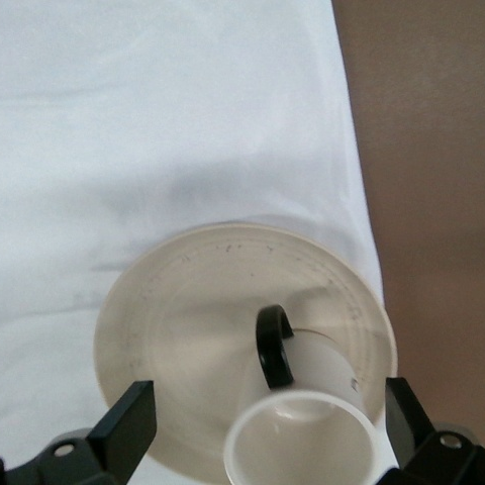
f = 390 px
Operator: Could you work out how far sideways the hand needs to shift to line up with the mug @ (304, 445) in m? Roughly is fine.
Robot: right by 0.02 metres
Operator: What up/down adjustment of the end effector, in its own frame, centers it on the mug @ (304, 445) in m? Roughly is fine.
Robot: down by 0.12 metres
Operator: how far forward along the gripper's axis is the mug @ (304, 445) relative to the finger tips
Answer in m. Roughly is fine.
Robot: 0.13 metres
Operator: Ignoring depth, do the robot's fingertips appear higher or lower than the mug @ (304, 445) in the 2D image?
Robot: higher
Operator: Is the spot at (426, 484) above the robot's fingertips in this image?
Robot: no
